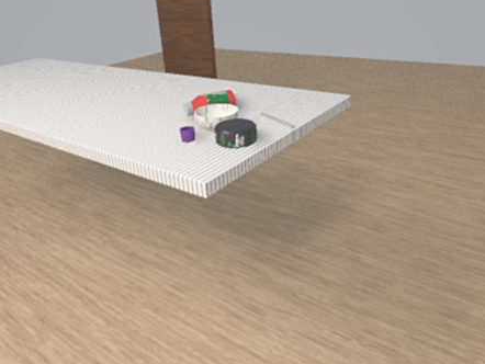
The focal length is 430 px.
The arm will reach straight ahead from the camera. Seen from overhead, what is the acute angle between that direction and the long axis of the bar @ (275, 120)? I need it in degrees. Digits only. 29
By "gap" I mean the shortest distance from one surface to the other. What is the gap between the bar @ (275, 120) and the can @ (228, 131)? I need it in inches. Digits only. 3
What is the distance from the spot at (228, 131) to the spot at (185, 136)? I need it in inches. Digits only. 4
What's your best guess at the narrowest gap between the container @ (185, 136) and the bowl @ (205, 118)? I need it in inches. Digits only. 1
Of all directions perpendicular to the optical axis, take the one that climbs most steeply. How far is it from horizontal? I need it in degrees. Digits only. 63
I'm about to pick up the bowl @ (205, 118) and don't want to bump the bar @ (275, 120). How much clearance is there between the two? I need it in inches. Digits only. 3
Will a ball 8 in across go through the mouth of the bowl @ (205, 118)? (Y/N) N
